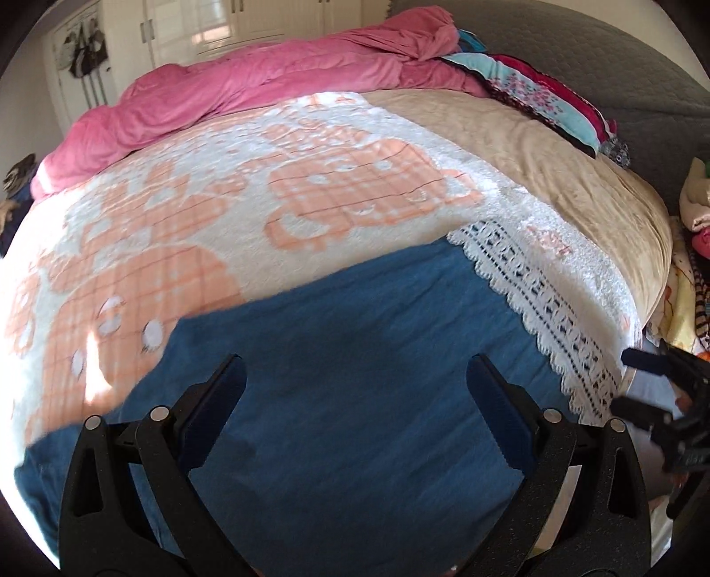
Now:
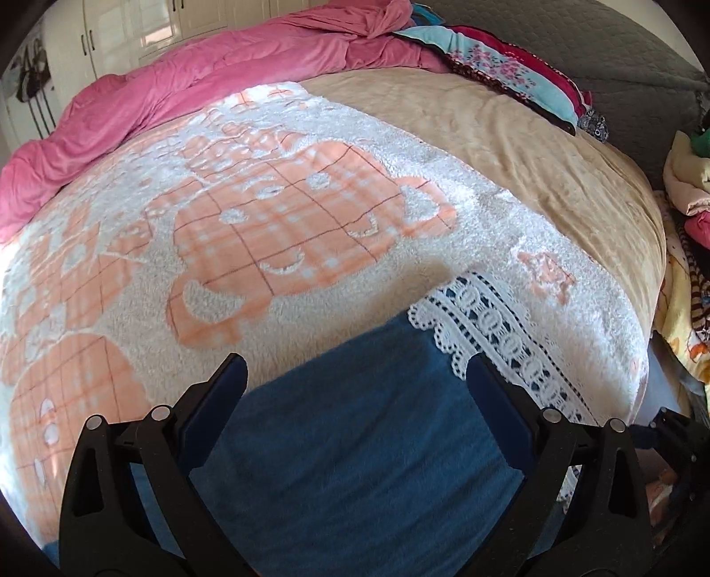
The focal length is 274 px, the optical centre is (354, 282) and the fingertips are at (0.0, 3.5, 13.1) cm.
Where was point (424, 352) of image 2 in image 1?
[457, 256]
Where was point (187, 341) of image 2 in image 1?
[283, 247]
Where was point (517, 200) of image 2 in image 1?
[529, 193]
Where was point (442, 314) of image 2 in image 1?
[469, 238]
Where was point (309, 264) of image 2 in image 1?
[378, 211]
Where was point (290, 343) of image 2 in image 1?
[365, 251]
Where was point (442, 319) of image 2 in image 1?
[469, 241]
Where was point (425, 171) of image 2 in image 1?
[461, 166]
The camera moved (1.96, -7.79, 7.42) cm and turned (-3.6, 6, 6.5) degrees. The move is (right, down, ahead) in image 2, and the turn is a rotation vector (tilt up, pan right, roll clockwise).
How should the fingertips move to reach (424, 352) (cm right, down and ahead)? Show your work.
In image 1: (457, 256)
Lens distortion: small
With the camera's turn undone = (457, 256) rotated by (3.6, -6, -6.5) degrees = (422, 230)
Shift in y = 230 − 352 = -122 px
Pixels from centre = 230 − 282 = -52 px
Depth = (focal length × move down − pixels from centre × move ahead) / shift = (274 × (-7.79) − (-52) × 7.42) / (-122) = (-2134.46 − (-385.84)) / (-122) = -1748.62 / (-122) = 14.3 cm
Right of the camera ≈ 3.8 cm
Down from the camera ≈ 3.8 cm
From the fingertips = (right, down, depth) − fingertips = (3.8, 3.8, 14.3) − (0.0, 3.5, 13.1) = (3.8, 0.3, 1.2) cm
Between the fingers? maybe
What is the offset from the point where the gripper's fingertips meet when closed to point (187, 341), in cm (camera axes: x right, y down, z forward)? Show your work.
In image 1: (283, 247)
Lens distortion: too large to triangulate
Depth by eye ≈ 15.8 cm
Right of the camera ≈ -11.4 cm
Down from the camera ≈ 4.0 cm
From the fingertips = (right, down, depth) − fingertips = (-11.4, 4.0, 15.8) − (0.0, 3.5, 13.1) = (-11.4, 0.5, 2.7) cm
Between the fingers? no
